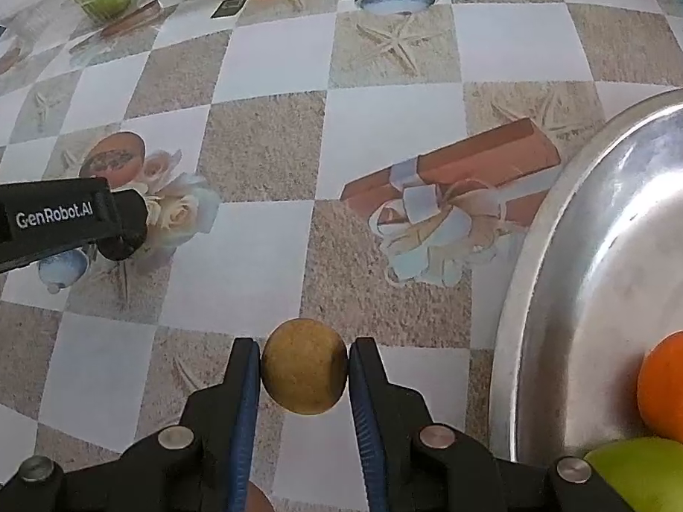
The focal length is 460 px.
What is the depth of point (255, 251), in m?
0.195
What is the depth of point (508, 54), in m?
0.194
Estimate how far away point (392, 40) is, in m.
0.220
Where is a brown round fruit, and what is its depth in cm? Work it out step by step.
Location: (305, 376)
Edge pixels: (304, 318), (304, 415)
Span in pixels = 415 - 318 = 97 px
True span: about 2.6 cm
Distance from the camera = focal length * true span / span in pixels = 460 * 2.6 / 97 = 12.3 cm
